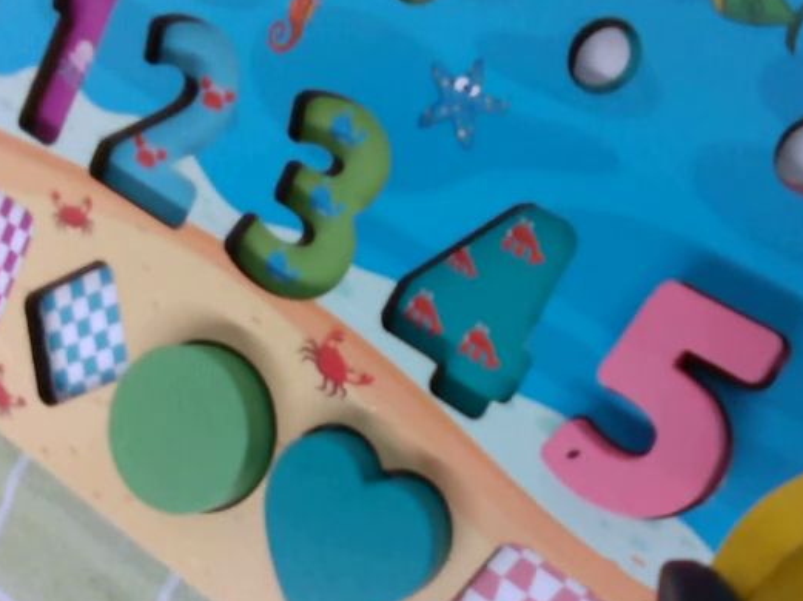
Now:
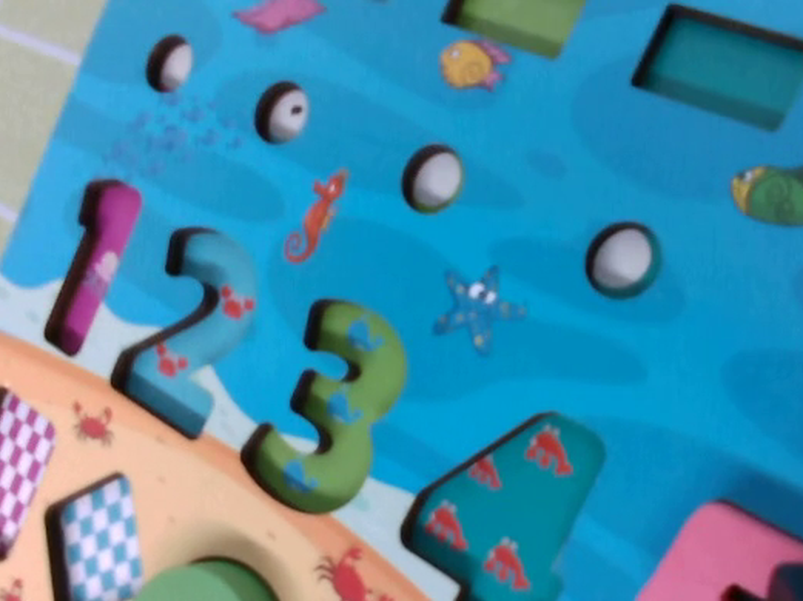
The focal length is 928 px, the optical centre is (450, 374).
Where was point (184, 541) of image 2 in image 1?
[168, 326]
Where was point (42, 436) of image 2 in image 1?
[17, 227]
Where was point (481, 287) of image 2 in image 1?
[466, 80]
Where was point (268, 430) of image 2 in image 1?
[253, 220]
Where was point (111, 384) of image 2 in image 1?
[90, 174]
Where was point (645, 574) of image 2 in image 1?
[606, 348]
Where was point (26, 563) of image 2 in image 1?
[7, 349]
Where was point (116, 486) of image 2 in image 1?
[96, 275]
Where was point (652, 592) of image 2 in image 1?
[613, 362]
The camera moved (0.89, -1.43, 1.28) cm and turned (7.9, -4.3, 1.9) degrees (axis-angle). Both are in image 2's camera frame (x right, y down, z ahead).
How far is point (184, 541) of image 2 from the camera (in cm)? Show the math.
In image 1: (168, 326)
Lens distortion: small
With the camera's turn undone = (168, 326) rotated by (-7.9, 4.3, -1.9) degrees = (243, 462)
Shift in y = 462 - 541 = -79 px
Pixels from centre = 462 - 374 = 88 px
Depth = (focal length × move down - pixels from centre × move ahead) / shift = (928 × (-1.43) - 88 × 1.28) / (-79) = (-1327.04 - 112.64) / (-79) = -1439.68 / (-79) = 18.2 cm
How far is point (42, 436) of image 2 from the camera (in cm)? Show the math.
In image 1: (17, 227)
Lens distortion: small
With the camera's turn undone = (17, 227) rotated by (-7.9, 4.3, -1.9) degrees = (101, 371)
Shift in y = 371 - 436 = -65 px
Pixels from centre = 371 - 374 = -3 px
Depth = (focal length × move down - pixels from centre × move ahead) / shift = (928 × (-1.43) - (-3) × 1.28) / (-65) = (-1327.04 - (-3.84)) / (-65) = -1323.2 / (-65) = 20.4 cm
